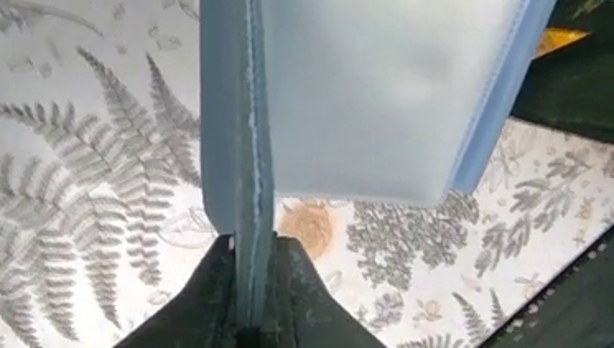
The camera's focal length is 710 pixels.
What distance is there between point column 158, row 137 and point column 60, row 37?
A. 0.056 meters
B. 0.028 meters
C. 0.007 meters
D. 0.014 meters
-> A
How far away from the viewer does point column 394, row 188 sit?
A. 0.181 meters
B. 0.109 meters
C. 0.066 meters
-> A
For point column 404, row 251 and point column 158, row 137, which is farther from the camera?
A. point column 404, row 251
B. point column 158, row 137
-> A
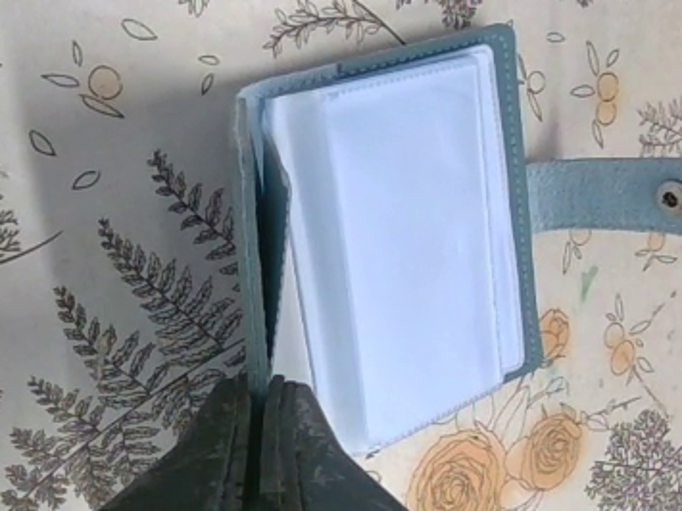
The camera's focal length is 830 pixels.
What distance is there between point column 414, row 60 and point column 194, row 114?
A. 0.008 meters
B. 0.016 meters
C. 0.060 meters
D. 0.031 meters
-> C
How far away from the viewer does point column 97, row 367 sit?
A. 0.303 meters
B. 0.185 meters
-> B
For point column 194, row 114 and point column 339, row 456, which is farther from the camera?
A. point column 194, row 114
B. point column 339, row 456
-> A
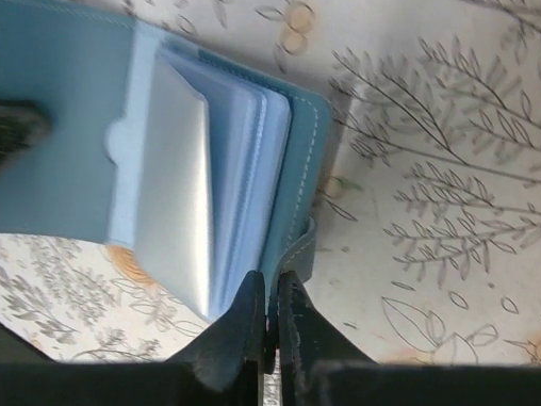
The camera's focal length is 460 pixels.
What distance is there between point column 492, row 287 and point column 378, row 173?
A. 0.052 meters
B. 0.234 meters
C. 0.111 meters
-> A
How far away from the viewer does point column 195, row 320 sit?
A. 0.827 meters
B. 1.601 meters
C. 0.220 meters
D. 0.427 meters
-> C
